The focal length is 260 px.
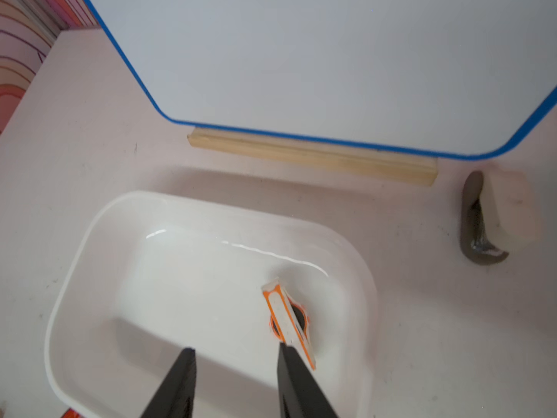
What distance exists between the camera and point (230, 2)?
6.38 inches

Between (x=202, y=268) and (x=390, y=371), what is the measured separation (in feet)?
0.576

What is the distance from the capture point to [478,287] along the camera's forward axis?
0.725 ft

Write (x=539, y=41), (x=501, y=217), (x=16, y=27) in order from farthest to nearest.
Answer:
1. (x=16, y=27)
2. (x=501, y=217)
3. (x=539, y=41)

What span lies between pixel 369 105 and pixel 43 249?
0.393 metres

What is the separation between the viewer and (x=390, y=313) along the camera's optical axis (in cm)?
22.0

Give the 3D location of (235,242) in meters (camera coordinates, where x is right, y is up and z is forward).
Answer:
(-0.044, -0.031, 0.252)

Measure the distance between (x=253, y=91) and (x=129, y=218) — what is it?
17.3 cm

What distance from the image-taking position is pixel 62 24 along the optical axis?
45.4 centimetres

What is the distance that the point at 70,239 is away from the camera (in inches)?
11.36

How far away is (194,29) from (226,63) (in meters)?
0.031

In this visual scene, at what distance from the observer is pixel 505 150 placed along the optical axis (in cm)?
19.5

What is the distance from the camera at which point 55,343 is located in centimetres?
19.4

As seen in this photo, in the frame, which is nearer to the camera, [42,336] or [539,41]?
[539,41]

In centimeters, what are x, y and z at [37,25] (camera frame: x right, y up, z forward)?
(-47.2, 33.6, 44.5)

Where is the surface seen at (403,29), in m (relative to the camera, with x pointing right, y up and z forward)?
(0.065, 0.089, 0.152)

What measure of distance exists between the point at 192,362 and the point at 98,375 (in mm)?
197

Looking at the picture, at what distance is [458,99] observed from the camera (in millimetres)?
175

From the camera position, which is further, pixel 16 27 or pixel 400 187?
pixel 16 27

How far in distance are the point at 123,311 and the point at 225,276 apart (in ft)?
0.380

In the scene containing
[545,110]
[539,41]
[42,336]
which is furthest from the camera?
[42,336]

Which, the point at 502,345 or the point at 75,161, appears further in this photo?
the point at 75,161

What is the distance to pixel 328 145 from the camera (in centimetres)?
23.5
